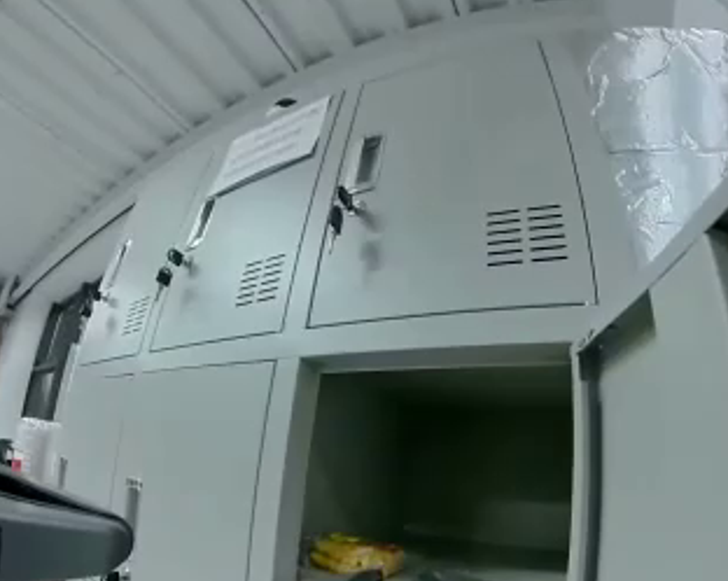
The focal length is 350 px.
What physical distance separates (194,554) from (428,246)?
0.386 metres

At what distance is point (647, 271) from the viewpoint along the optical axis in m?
0.143

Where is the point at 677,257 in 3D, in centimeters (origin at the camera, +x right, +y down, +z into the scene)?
(12.9, -2.2, 12.0)

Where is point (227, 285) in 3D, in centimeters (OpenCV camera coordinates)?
(-17.1, -1.0, 44.3)

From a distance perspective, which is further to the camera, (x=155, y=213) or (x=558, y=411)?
(x=155, y=213)

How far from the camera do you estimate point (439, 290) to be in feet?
0.984

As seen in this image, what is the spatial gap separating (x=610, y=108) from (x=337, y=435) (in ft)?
1.734

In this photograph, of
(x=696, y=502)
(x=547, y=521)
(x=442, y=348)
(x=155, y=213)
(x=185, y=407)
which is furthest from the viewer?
(x=155, y=213)

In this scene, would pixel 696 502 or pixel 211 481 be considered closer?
pixel 696 502

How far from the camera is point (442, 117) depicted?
0.421 m

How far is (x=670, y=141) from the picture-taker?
32.1 centimetres

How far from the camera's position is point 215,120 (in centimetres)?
173.3

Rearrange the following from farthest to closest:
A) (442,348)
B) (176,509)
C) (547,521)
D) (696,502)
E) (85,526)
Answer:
(547,521)
(176,509)
(442,348)
(85,526)
(696,502)

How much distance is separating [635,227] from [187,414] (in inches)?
19.37

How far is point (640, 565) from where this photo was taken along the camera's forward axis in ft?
0.344

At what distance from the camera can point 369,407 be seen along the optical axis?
1.580ft

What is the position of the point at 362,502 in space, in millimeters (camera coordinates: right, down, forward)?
(-7, 293, 432)

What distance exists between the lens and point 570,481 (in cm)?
46.3

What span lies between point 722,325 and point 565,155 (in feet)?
0.912

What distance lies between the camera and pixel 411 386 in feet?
1.630

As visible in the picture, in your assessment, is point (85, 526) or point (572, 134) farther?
point (572, 134)

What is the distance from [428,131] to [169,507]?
1.709 ft

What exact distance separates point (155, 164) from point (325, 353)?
6.804 feet
